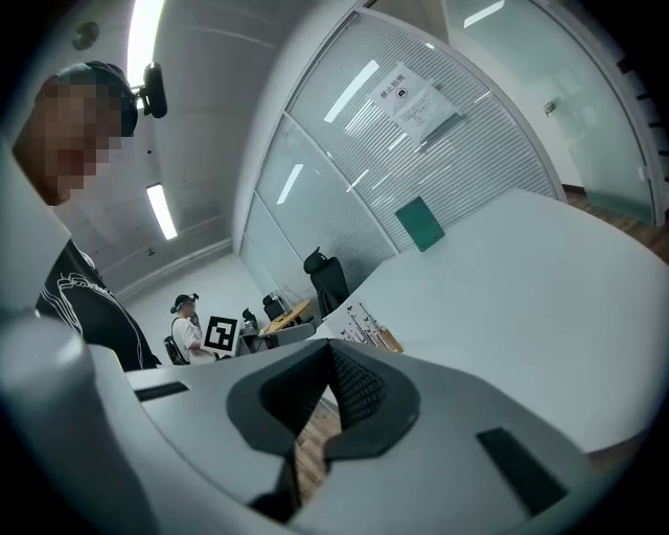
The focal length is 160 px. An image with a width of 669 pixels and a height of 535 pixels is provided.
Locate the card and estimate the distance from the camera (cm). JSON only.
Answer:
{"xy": [362, 320], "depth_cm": 30.5}

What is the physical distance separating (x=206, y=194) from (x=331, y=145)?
321.2cm

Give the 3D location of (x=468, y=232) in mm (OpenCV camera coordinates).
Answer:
(589, -137, 556)

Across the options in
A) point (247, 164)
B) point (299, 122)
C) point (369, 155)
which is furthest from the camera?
point (247, 164)

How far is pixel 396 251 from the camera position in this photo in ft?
3.720

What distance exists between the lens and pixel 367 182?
3.464ft

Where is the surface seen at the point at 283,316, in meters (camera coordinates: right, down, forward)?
(-0.722, 0.765, 2.193)

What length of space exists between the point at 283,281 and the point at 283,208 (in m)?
1.295

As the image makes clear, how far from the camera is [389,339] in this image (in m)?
0.287

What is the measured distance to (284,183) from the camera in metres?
1.618

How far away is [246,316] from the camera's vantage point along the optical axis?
10.744ft

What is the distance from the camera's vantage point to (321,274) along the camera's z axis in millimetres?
1468

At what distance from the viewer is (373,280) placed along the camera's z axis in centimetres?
94.4

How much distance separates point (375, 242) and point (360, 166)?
0.595 meters

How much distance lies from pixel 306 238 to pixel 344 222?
1.942 feet

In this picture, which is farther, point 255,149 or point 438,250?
point 255,149

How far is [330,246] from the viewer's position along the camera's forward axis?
5.230 ft

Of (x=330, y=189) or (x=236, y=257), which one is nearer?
(x=330, y=189)
